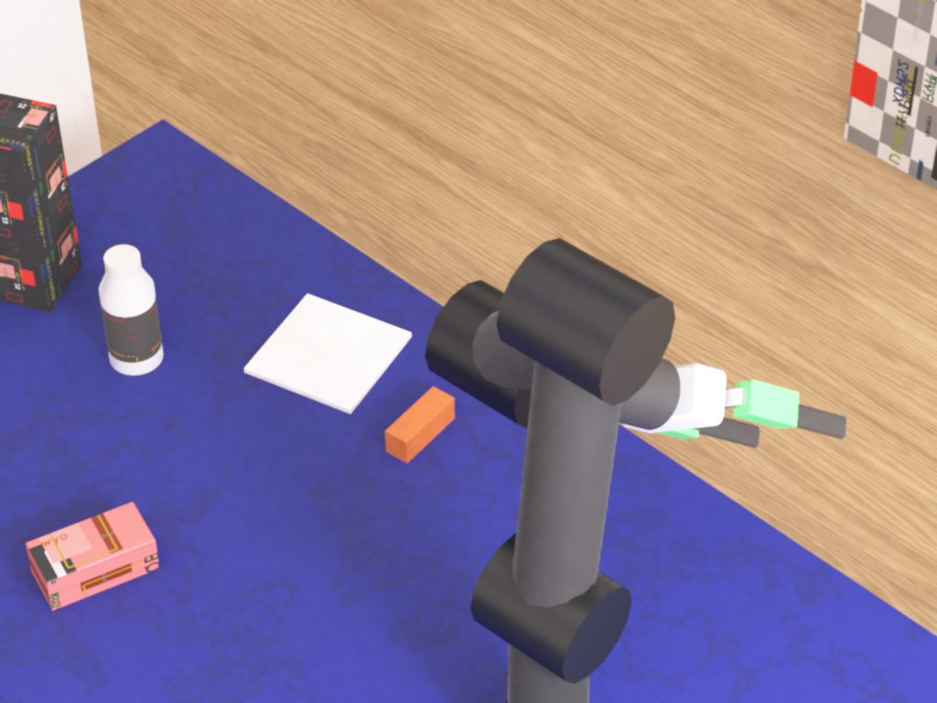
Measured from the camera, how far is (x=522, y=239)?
10.713ft

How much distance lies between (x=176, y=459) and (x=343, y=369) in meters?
0.169

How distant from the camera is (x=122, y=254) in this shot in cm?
200.2

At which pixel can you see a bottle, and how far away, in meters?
(130, 313), 2.015 meters

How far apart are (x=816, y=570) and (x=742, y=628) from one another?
0.283 feet

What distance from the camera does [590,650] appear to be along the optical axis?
63.78 inches

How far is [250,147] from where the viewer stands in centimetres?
340.7

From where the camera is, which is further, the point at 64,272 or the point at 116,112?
the point at 116,112

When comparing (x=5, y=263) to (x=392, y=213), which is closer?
(x=5, y=263)

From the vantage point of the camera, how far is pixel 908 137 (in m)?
3.313

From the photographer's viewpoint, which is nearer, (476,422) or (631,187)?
(476,422)

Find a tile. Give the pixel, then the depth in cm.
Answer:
(328, 353), 207.6 cm

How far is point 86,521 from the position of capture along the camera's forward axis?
74.82 inches

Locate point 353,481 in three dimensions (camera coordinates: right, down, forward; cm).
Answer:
(-9.5, 10.7, 197.7)

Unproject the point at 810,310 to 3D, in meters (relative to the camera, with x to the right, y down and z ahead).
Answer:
(0.451, -0.054, 3.162)

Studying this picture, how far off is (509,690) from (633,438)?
0.369 meters

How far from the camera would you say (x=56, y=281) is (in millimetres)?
2117

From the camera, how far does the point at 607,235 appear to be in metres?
3.269

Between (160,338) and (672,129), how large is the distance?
4.938 ft
